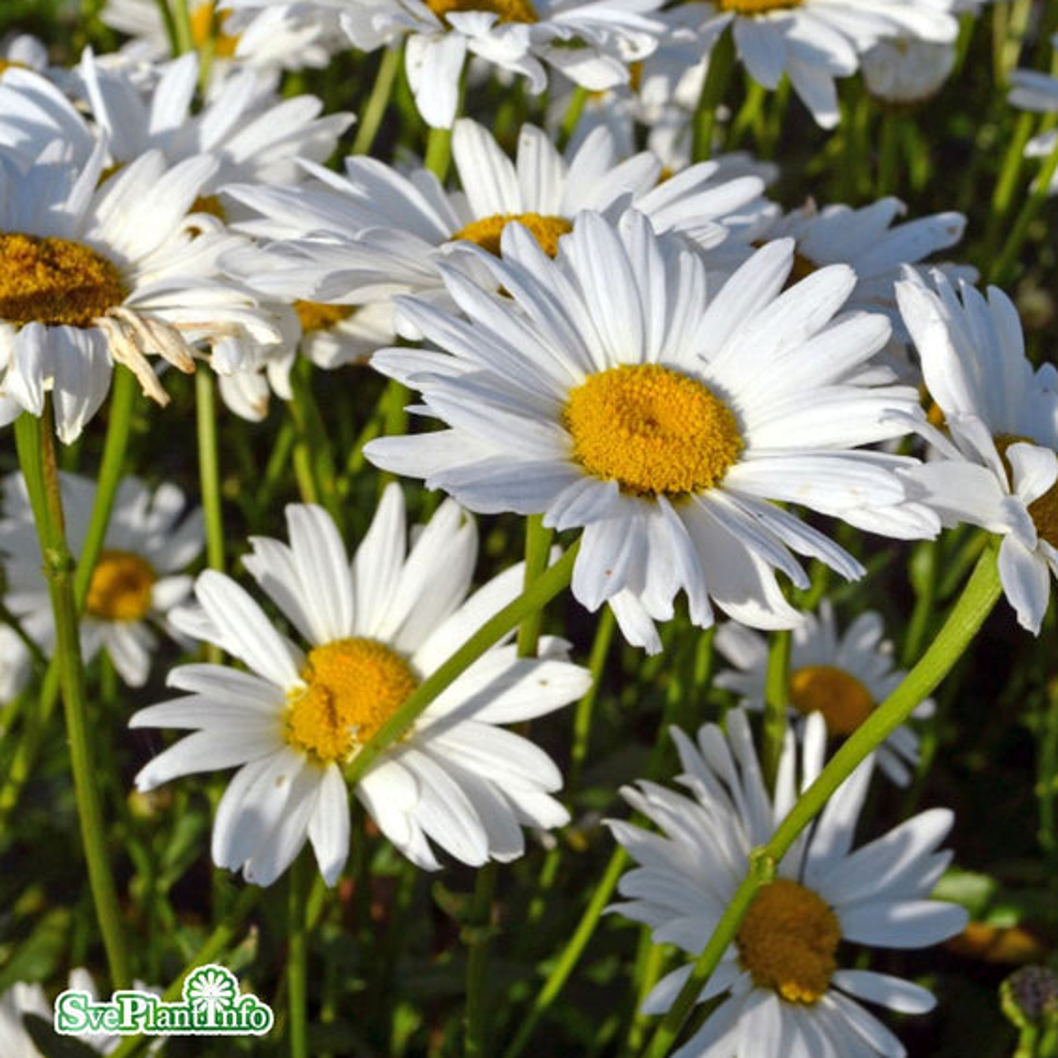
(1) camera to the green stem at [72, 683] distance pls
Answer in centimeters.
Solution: 28.8 cm
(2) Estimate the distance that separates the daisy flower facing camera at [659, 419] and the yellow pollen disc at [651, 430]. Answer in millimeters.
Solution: 3 mm
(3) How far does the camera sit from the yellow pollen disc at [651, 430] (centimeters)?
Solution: 28.8 cm
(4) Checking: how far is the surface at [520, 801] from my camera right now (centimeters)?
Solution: 31.2 cm
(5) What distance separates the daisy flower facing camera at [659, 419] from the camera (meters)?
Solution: 0.291 m
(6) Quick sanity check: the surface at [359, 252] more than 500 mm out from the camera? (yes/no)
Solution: No
